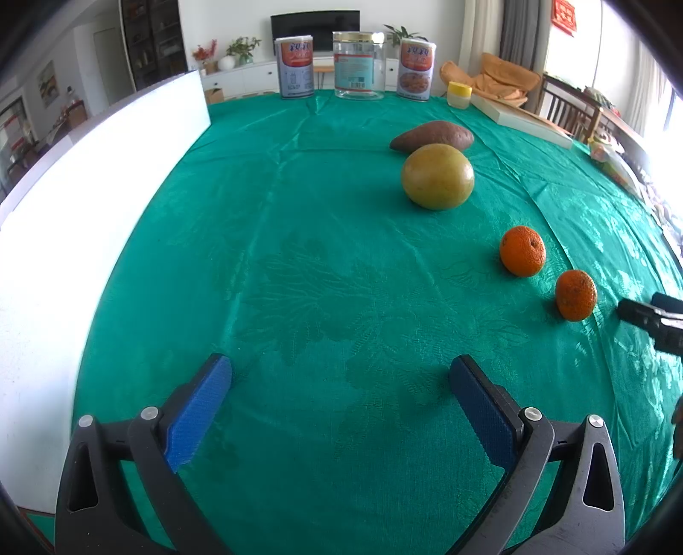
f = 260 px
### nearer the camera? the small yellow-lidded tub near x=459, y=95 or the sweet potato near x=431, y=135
the sweet potato

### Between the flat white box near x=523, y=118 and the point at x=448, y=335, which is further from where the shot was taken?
the flat white box near x=523, y=118

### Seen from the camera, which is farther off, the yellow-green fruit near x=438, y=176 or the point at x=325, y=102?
the point at x=325, y=102

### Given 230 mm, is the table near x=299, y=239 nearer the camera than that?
yes

